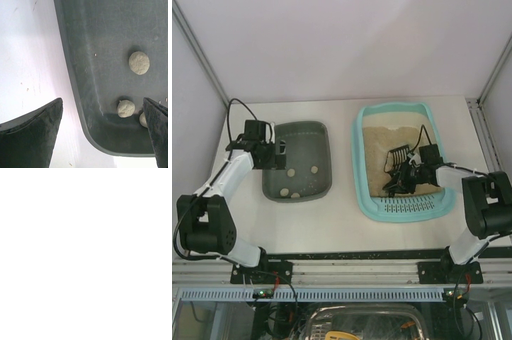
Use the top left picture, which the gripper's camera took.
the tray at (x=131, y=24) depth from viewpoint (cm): 20.9
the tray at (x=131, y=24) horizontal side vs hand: right
